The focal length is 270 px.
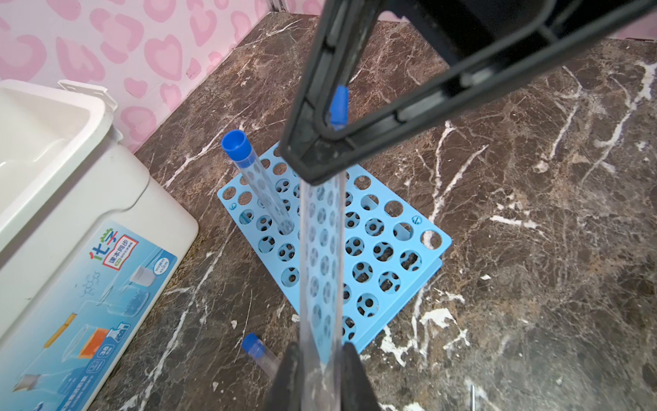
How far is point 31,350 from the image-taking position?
0.200 m

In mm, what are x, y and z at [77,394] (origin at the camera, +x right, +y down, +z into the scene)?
(-237, 166, 244)

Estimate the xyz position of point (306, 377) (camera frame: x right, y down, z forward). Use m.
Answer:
(-0.007, 0.050, 0.084)

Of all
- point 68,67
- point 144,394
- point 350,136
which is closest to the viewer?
point 350,136

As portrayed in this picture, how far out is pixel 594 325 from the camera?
219mm

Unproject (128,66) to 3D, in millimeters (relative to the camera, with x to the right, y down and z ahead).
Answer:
(-340, -220, 441)

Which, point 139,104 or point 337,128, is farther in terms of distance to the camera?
point 139,104

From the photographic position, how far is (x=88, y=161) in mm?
200

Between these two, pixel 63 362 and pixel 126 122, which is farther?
pixel 126 122

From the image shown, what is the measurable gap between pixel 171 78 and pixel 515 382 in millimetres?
643

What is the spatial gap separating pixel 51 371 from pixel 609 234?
0.497 meters

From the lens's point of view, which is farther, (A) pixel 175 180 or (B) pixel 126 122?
(B) pixel 126 122

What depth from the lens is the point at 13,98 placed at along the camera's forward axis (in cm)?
28.0

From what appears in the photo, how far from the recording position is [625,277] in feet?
0.757

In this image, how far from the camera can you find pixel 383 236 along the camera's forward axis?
0.748 ft

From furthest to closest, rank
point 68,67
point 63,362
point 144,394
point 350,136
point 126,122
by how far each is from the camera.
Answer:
point 126,122 → point 68,67 → point 144,394 → point 63,362 → point 350,136

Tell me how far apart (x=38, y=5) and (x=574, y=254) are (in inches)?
26.52

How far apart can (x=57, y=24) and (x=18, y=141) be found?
0.174 meters

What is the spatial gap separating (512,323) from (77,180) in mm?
364

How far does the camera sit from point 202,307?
293mm

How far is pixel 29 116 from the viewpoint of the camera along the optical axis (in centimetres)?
29.6

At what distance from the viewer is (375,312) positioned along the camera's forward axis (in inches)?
7.92

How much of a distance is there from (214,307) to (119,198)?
0.453ft
